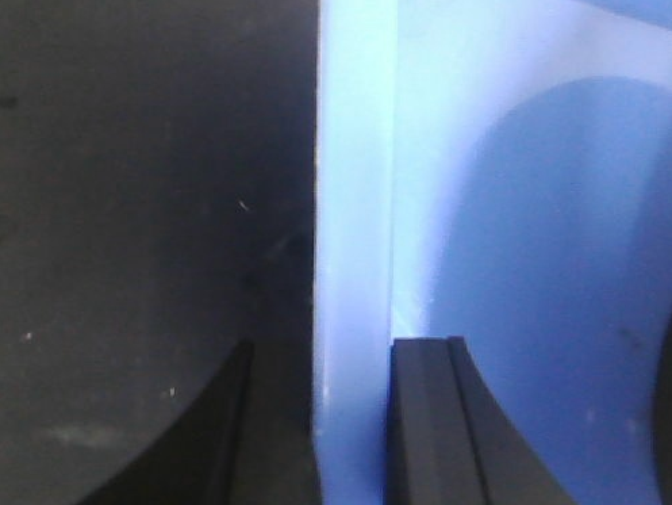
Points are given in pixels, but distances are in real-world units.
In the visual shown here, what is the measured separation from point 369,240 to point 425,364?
2.0cm

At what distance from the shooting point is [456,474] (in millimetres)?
79

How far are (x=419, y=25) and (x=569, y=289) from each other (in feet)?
0.28

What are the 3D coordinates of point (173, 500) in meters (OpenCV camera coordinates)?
(-0.017, 0.026, 0.071)

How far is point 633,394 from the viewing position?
0.648ft

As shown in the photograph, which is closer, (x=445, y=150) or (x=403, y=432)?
(x=403, y=432)

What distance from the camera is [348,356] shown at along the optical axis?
0.10 metres

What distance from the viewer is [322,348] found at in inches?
3.85

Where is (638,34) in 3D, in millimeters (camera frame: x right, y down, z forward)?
(89, -64, 192)

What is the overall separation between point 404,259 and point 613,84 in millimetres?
82

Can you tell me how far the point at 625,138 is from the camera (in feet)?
0.64

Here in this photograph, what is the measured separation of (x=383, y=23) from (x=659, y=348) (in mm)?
148

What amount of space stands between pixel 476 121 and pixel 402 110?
0.073 feet

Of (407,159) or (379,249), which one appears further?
(407,159)

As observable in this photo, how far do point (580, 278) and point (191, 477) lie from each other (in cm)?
14.8

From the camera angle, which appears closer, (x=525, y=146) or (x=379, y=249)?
(x=379, y=249)

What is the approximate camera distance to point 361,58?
10.2 centimetres

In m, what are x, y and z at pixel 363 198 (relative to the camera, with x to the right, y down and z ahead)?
(0.004, -0.008, 0.101)

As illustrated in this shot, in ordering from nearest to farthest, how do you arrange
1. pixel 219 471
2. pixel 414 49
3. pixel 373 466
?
1. pixel 219 471
2. pixel 373 466
3. pixel 414 49

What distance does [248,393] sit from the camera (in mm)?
94

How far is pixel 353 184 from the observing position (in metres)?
0.10

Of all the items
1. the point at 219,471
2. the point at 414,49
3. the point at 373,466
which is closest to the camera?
the point at 219,471

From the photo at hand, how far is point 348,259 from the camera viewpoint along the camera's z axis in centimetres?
10.1
